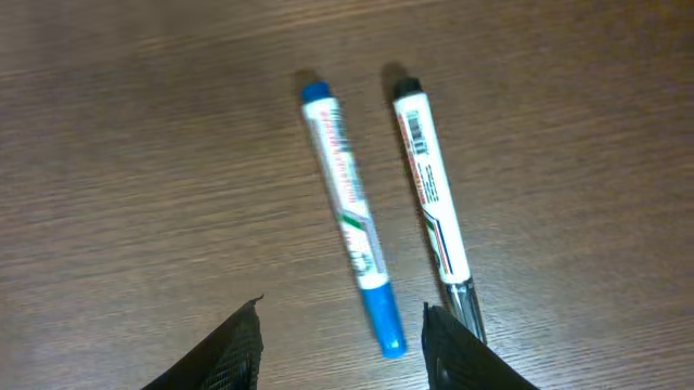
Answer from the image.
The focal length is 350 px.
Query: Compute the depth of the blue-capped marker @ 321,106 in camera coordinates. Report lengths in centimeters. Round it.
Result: 17
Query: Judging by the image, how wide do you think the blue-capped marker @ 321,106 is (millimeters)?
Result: 17
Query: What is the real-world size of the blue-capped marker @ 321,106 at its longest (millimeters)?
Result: 149
